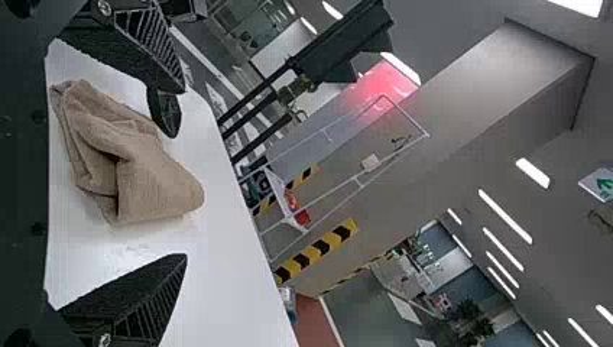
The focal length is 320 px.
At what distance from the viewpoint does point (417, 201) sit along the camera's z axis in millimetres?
2444

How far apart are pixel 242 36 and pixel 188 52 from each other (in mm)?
4409

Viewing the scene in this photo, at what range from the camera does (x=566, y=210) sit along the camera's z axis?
143.86 inches

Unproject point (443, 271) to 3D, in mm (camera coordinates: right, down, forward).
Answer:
(5052, 3791, 11965)

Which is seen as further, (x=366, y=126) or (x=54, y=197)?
(x=366, y=126)

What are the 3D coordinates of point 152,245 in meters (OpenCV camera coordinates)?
(-0.212, 0.097, 0.417)

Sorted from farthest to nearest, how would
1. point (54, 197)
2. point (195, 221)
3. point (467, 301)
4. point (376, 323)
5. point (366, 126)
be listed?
1. point (467, 301)
2. point (376, 323)
3. point (366, 126)
4. point (195, 221)
5. point (54, 197)

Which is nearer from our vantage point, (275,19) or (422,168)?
(422,168)

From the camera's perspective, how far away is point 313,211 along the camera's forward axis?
2.48 metres

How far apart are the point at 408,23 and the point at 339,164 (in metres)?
2.69

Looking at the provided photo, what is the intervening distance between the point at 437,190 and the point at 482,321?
40.264ft

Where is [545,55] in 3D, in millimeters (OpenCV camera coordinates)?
(1630, -810, 2161)

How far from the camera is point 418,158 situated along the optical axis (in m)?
2.28

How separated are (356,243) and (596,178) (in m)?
1.99

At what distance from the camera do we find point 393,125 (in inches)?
99.58

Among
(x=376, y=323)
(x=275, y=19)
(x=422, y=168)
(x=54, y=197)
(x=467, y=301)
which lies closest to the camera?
(x=54, y=197)

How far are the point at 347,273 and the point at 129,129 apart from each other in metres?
2.65

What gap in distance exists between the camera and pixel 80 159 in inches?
14.93

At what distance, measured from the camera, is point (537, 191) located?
398.9 cm

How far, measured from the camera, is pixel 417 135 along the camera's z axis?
237.2cm

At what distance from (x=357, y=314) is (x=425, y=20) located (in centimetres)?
361.5

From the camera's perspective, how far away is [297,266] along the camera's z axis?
2.40 m
